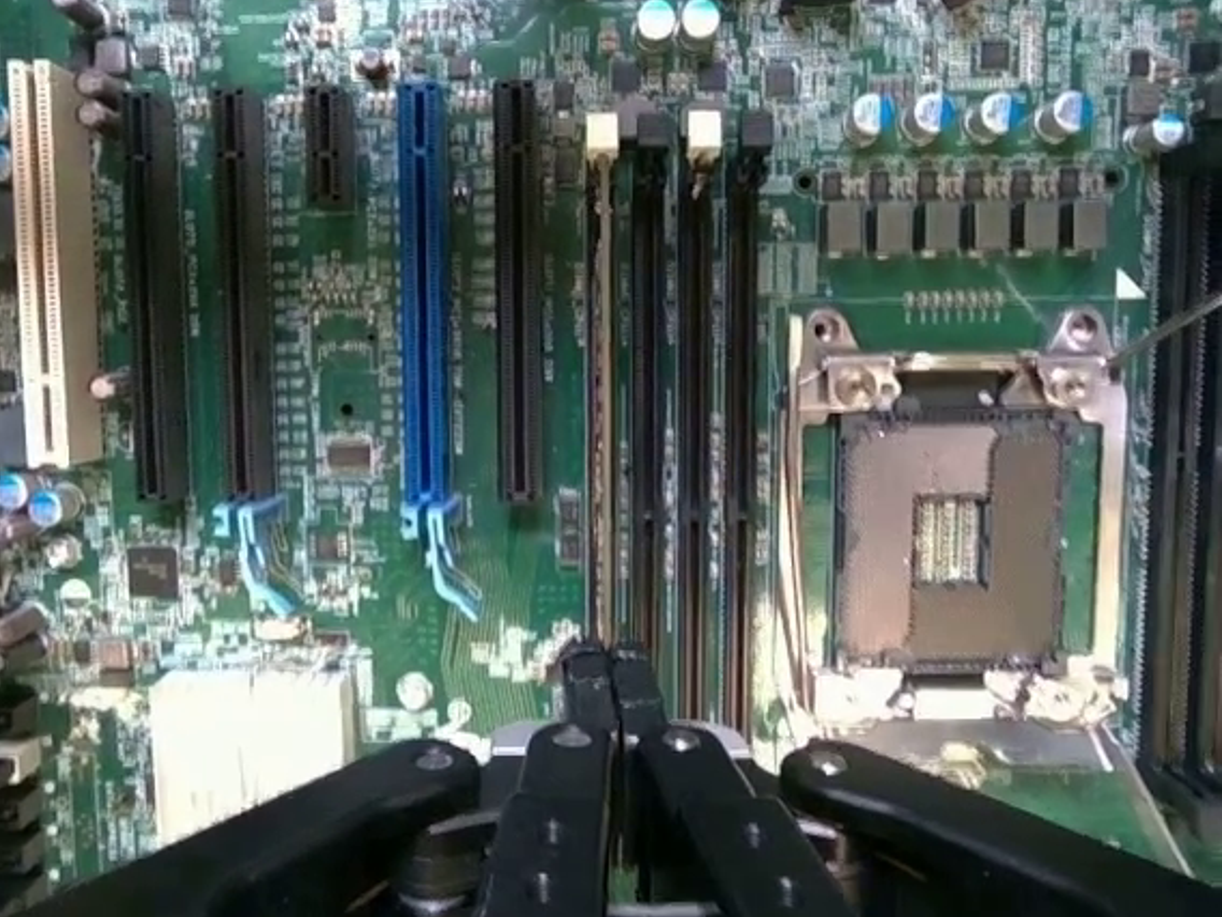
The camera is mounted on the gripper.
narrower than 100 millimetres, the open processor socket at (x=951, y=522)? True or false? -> true
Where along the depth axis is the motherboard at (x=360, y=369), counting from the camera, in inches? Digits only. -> 7.6
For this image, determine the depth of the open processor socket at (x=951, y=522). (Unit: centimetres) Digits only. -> 18.8
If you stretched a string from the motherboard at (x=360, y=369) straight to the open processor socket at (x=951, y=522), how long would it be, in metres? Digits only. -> 0.137
